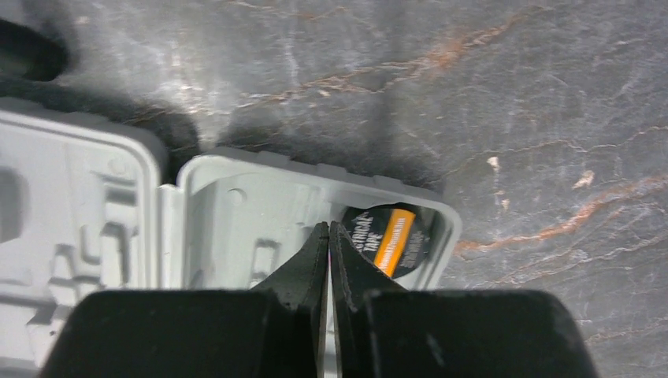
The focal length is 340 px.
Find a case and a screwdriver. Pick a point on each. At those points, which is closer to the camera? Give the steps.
Case: pixel (105, 228), depth ≈ 15.6 cm
Screwdriver: pixel (33, 58), depth ≈ 12.2 cm
Depths: 12.2 < 15.6
Closer to the camera: screwdriver
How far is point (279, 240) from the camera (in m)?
0.17
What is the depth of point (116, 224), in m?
0.16
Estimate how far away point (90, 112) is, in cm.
14.6
